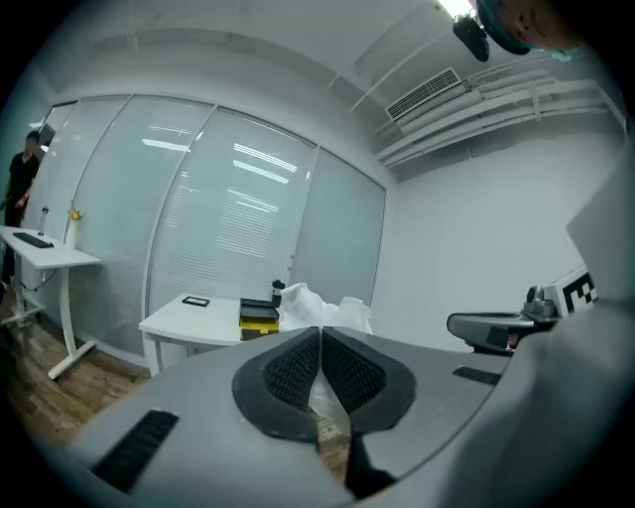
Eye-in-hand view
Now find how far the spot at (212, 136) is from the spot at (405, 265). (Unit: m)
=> 2.20 m or so.
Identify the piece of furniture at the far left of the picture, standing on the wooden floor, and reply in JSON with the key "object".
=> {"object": "white table"}
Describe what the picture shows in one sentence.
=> A fisheye view past a gripper's dark textured fingers shows a white room with glass partition walls, white tables, a wooden floor, a person standing at the far left and part of another person's head at the top right.
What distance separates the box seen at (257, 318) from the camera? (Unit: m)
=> 0.70 m, roughly.
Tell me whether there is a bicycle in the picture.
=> No, there is no bicycle in the picture.
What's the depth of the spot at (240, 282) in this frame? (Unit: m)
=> 1.03 m or so.
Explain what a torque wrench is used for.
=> A torque wrench is used to tighten a bolt or nut to a specific torque.
